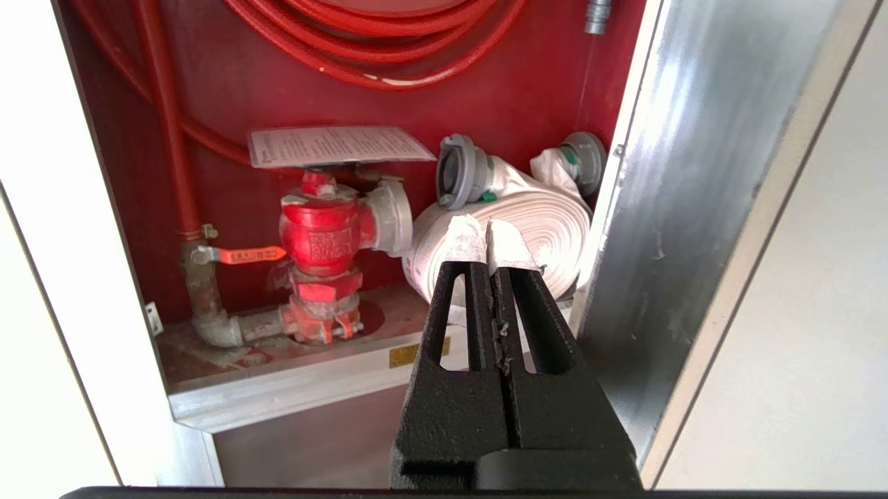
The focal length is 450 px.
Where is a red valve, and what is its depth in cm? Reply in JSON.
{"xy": [323, 231], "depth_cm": 55.5}
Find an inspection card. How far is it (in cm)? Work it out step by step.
Position in the image: (340, 145)
Edges: (249, 149), (420, 142)
Size in the image = √((420 - 249)² + (149 - 142)²) = 171 px
True size ≈ 20.1 cm
Distance from the camera = focal length · true size / size in the image = 450 · 20.1 / 171 = 52.9 cm
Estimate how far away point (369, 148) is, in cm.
52.8
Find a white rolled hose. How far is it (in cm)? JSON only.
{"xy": [547, 231], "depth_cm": 70.7}
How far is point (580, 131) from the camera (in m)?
0.754
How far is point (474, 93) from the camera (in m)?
0.691
